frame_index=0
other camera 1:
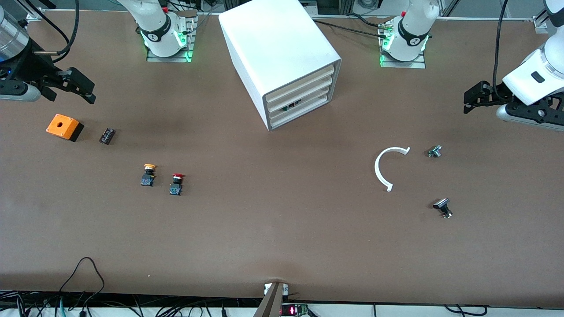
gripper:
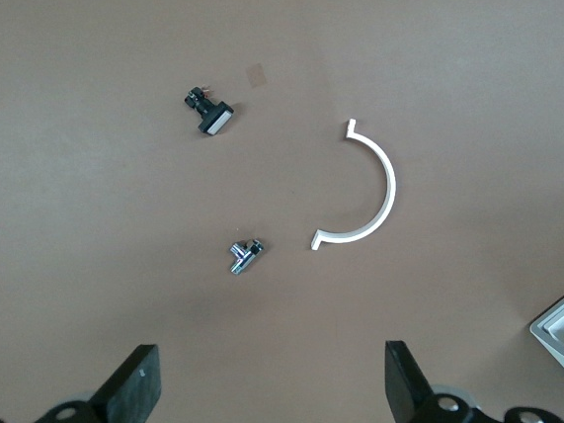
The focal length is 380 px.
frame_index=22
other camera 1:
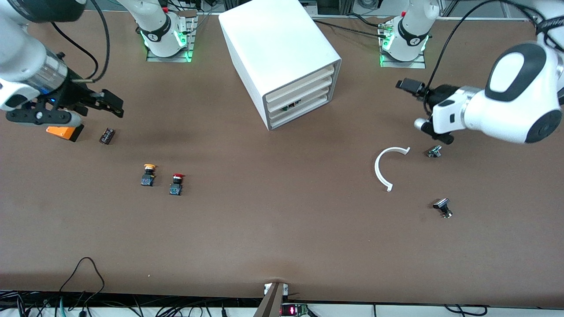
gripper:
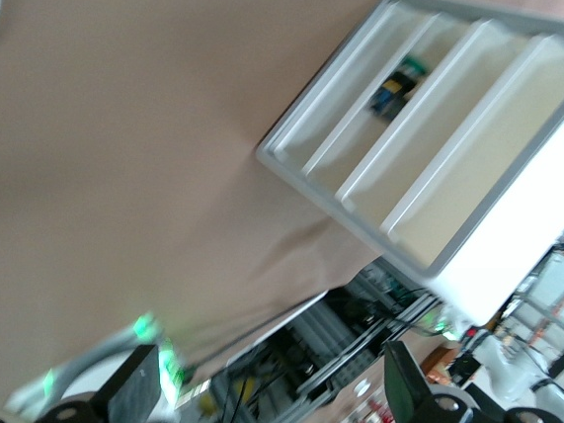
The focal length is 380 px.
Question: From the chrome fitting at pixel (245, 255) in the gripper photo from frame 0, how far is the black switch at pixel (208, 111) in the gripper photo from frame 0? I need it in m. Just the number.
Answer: 0.210

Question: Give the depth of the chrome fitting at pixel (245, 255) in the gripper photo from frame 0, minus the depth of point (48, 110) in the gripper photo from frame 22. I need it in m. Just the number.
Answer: 0.212

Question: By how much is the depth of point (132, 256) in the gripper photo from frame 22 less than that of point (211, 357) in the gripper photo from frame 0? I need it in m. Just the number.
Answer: 0.118

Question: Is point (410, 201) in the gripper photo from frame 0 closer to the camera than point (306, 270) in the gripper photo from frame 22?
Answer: yep

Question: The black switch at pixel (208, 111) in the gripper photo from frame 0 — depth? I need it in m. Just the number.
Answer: 0.531

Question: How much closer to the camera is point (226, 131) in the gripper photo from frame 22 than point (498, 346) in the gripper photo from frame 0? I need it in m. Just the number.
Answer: 0.110

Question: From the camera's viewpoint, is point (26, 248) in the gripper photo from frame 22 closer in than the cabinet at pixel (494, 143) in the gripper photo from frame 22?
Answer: nope

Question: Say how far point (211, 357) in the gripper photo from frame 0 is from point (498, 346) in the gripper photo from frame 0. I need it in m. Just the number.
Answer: 0.455

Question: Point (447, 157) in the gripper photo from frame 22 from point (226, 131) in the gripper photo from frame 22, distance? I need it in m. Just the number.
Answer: 0.258

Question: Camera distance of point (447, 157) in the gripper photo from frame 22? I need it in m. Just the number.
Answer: 0.360

